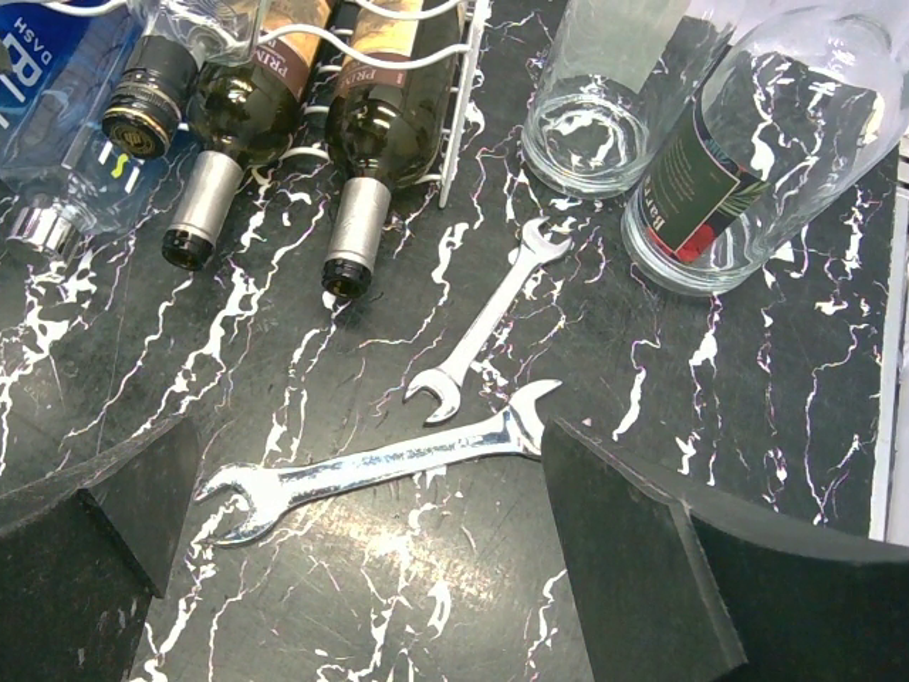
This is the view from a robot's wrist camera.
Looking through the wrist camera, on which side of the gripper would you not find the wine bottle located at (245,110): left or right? right
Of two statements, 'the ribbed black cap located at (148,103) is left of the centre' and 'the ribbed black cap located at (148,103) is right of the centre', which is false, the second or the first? the second
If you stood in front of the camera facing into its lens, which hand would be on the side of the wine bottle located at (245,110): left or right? right
